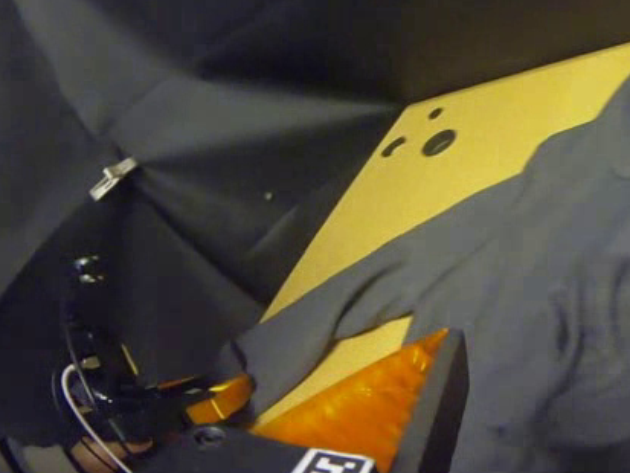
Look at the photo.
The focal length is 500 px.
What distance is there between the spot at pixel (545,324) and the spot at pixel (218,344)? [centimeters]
approximately 85.2 cm
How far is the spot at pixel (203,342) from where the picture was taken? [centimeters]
approximately 102.4 cm
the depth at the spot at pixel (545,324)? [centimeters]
approximately 29.1 cm
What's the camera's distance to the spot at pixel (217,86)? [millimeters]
approximately 662 mm
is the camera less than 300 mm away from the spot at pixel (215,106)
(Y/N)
N
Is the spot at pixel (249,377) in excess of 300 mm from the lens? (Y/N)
Y
